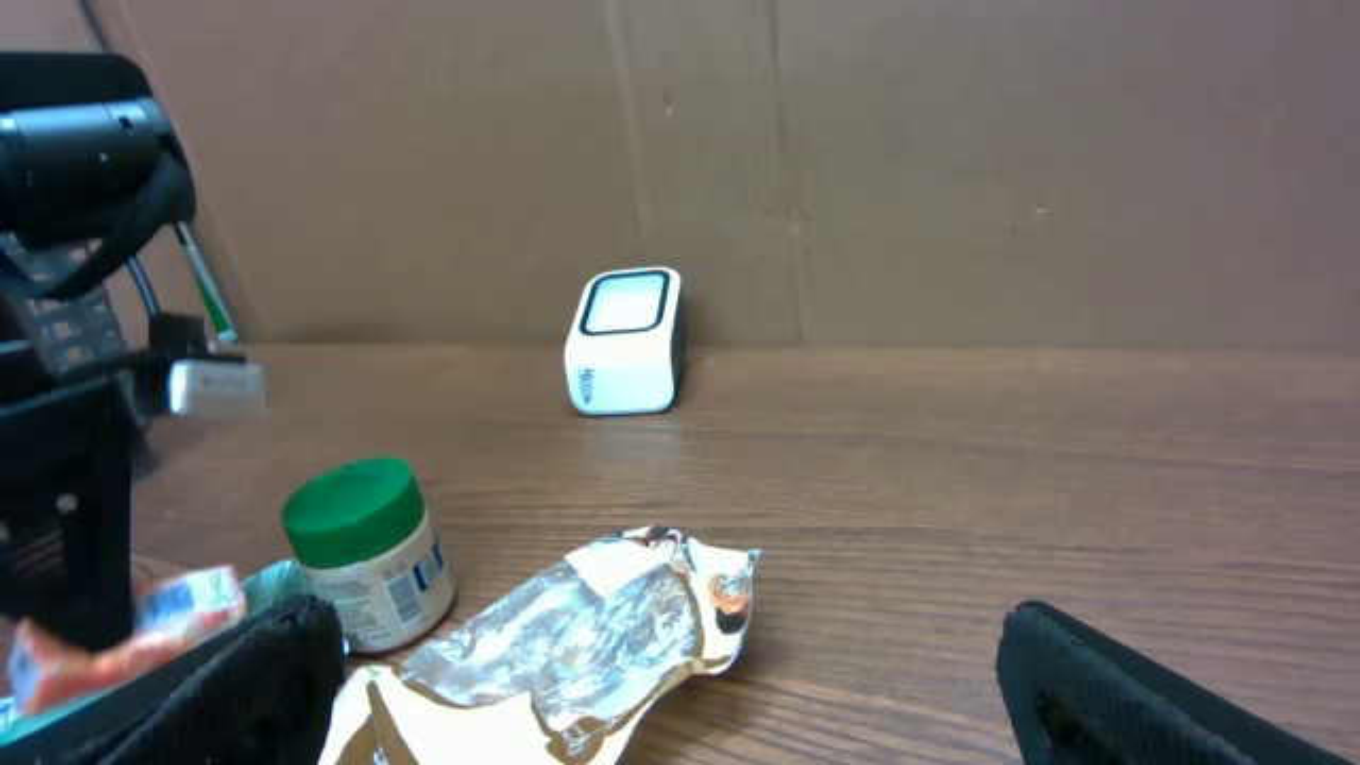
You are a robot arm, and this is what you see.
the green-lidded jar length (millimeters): 96
